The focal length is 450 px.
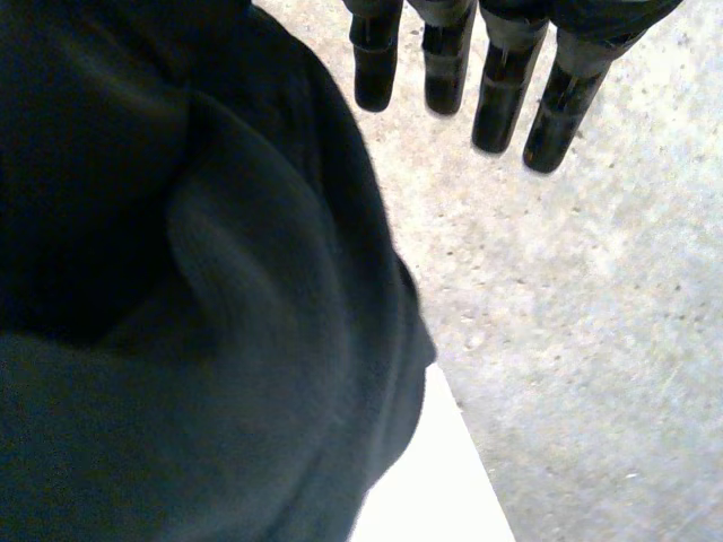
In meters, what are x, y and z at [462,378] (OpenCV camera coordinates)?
(0.129, 0.137, 0.545)

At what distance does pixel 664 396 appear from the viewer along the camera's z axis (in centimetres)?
56.2

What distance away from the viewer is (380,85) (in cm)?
14.8

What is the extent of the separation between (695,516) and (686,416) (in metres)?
0.17

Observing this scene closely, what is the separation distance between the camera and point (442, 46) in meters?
0.13

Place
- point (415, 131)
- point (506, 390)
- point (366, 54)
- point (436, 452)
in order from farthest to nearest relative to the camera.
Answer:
point (506, 390), point (415, 131), point (436, 452), point (366, 54)

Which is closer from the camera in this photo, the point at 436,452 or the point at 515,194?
the point at 436,452

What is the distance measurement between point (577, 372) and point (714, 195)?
249 mm

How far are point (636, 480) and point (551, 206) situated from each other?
0.41 metres

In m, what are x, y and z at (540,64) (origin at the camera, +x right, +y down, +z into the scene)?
(0.182, -0.201, 0.439)

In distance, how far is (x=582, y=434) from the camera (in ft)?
1.89

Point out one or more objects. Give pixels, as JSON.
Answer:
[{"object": "cloth", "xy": [202, 339]}]

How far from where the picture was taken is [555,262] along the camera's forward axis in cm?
50.3

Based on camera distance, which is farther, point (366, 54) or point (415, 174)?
point (415, 174)

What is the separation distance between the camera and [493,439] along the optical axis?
0.57m

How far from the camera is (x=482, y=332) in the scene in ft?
1.73

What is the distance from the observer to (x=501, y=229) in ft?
1.61

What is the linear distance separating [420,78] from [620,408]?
1.563ft
